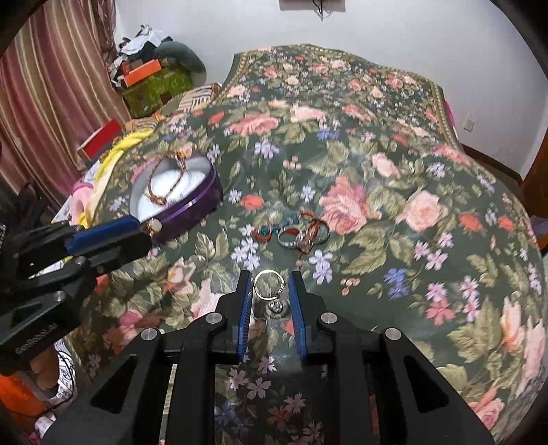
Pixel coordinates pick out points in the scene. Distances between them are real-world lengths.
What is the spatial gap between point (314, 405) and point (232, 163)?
233mm

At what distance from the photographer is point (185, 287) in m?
0.157

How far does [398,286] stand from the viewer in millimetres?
107

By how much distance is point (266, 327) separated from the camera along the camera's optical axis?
137 mm

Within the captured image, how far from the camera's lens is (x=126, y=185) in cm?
25.7

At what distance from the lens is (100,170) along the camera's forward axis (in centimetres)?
41.7

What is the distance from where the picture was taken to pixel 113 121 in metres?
0.869

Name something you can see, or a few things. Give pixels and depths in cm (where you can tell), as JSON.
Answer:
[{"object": "bedspread", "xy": [377, 170], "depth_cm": 18.1}, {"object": "clear stone", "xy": [276, 308]}]

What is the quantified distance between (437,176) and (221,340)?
207 millimetres

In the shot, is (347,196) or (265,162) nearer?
(347,196)

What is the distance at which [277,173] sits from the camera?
207mm

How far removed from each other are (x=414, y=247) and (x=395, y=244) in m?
0.016

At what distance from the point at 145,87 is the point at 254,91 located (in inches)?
47.95

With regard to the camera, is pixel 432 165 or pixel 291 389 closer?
pixel 291 389

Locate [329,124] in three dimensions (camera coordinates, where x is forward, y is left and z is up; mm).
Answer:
(236, -78, 127)

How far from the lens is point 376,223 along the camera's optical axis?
15.8cm

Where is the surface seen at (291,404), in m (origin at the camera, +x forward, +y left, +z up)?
(0.092, -0.014, -0.106)

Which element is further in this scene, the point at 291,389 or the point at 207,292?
the point at 207,292
